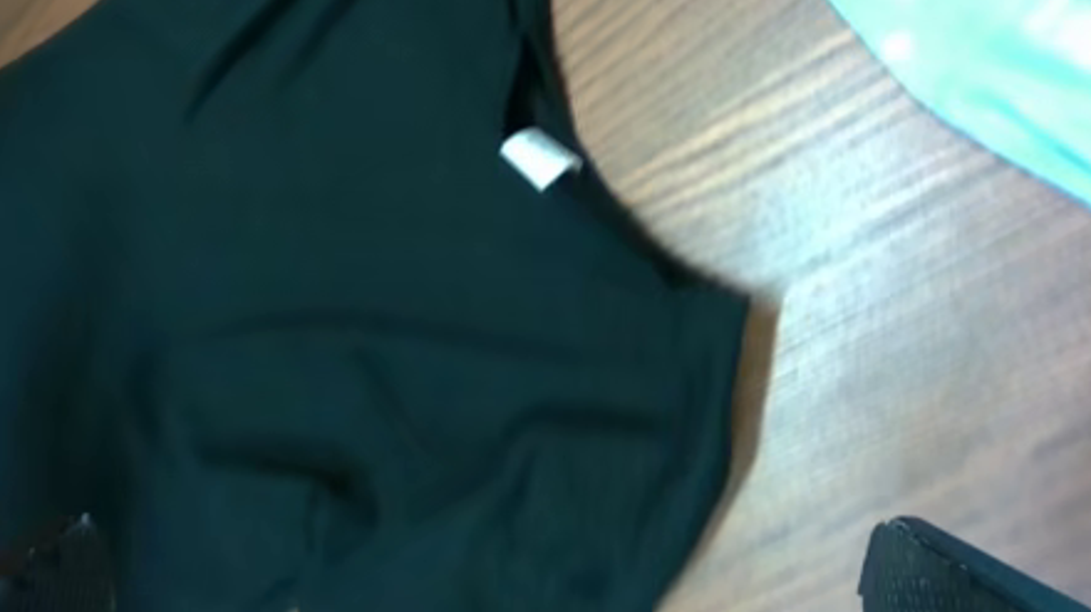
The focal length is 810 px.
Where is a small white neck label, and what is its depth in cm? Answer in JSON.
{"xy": [529, 147], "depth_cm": 35.1}
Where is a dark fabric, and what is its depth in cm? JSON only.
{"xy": [353, 362], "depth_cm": 42.8}
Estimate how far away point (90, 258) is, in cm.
55.0
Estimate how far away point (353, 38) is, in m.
0.442
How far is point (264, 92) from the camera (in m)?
0.474
